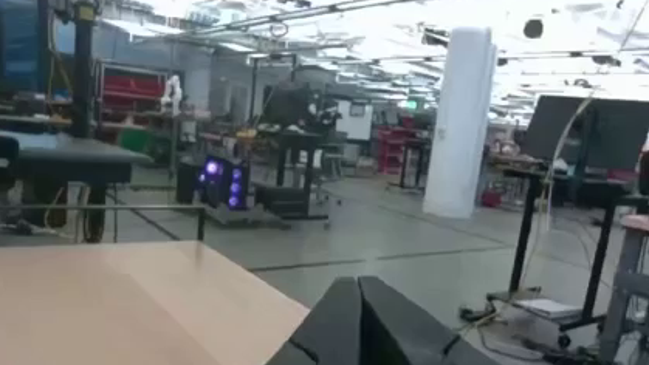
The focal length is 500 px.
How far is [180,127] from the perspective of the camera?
17.841 ft

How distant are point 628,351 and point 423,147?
142.91 inches

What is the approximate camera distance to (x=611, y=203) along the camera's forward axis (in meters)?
2.860

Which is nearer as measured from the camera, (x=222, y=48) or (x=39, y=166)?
(x=39, y=166)

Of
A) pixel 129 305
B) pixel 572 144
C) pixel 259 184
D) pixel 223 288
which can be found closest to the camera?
pixel 129 305

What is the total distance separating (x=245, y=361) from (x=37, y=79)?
83.0 centimetres

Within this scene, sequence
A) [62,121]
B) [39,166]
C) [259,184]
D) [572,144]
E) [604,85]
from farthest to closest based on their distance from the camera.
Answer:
[604,85] → [259,184] → [572,144] → [62,121] → [39,166]

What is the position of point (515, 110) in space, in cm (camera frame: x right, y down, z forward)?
(213.8, -80.3, 578.8)

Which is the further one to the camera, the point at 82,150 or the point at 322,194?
the point at 322,194

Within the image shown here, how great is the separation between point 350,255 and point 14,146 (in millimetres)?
3628

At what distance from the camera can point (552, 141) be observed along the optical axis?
2942 mm

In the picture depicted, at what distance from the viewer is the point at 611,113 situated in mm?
2852

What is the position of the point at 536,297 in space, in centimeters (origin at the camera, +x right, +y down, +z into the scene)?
(142.2, 77.7, 338.8)

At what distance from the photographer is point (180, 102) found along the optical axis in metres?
5.409

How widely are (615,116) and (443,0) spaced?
321.0 centimetres

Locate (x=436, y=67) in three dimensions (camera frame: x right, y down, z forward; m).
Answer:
(1.279, -1.323, 5.929)

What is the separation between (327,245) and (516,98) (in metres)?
2.931

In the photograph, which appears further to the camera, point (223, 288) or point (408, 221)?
point (408, 221)

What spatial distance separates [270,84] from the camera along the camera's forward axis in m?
5.674

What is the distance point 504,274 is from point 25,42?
3.953 metres

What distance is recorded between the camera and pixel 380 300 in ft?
0.295

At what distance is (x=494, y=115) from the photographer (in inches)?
230.21

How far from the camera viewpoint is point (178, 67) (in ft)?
17.864
